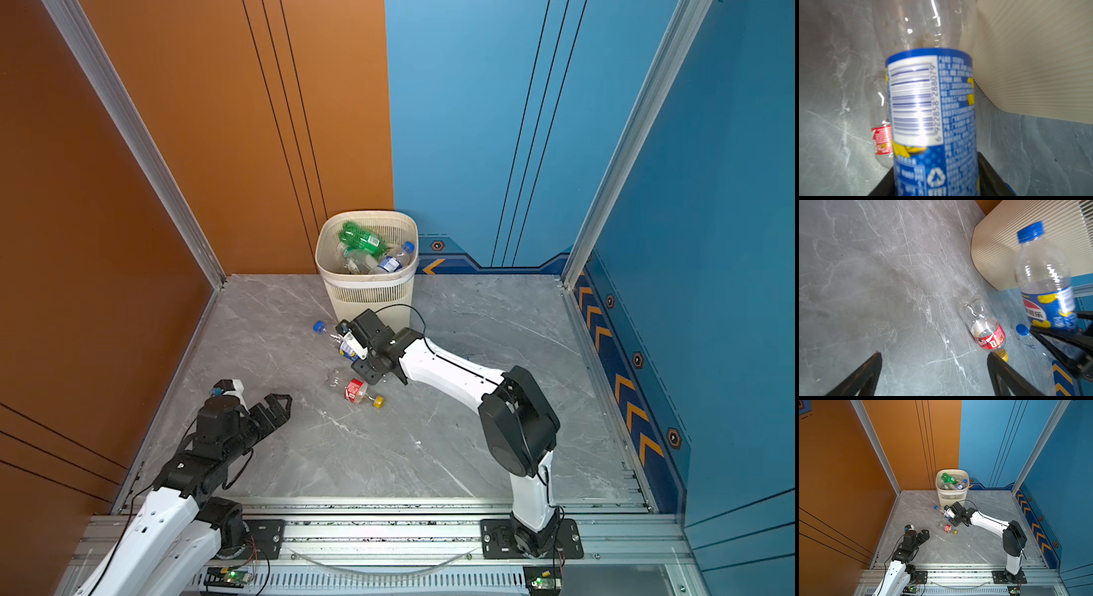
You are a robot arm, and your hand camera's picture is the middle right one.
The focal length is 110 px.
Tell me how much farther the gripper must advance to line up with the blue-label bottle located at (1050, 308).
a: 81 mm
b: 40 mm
a
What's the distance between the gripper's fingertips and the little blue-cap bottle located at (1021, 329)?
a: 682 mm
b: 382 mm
b
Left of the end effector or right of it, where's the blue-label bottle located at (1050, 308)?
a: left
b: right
b
